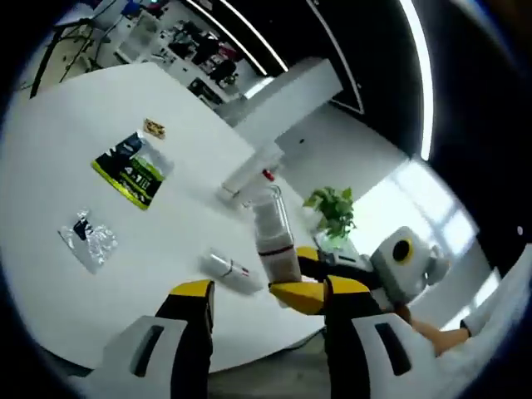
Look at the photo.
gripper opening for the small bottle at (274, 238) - 2.4 centimeters
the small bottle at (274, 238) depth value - 11.8 centimeters
